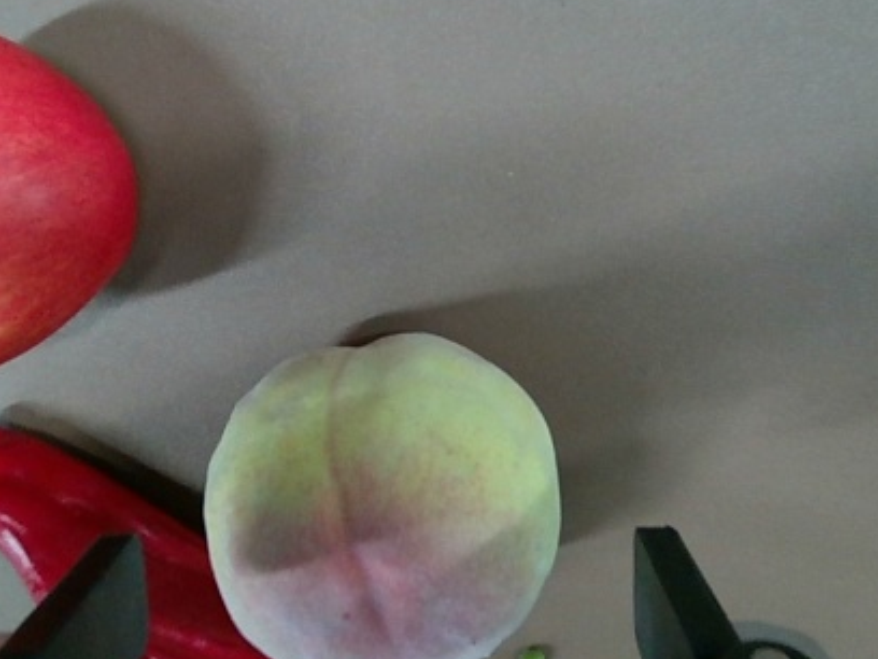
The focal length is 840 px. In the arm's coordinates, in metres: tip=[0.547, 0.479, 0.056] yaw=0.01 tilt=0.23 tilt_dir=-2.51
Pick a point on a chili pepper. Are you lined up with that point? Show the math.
Chili pepper: at (33, 498)
Spot straight below the gripper: (391, 547)
Error right in the picture ≈ -0.107 m
Error up in the picture ≈ -0.021 m, ignoring height (the point only appears above the landing spot because of the viewpoint)
Picture right, in the arm's axes = (cos(yaw), sin(yaw)) = (cos(0.01), sin(0.01)) = (1.000, 0.010)
Picture up, in the arm's axes = (-sin(yaw), cos(yaw)) = (-0.010, 1.000)
Move = error right × picture right + error up × picture up = -0.107 × (1.000, 0.010) + (-0.021) × (-0.010, 1.000) = (-0.107, -0.022) m
New position = tip + move = (0.547, 0.479) + (-0.107, -0.022) = (0.440, 0.457) m
Length of the move = √((-0.107)² + (-0.022)²) = 0.109 m
Lined up (within 0.02 m)? 0.109 ≥ 0.02, so no
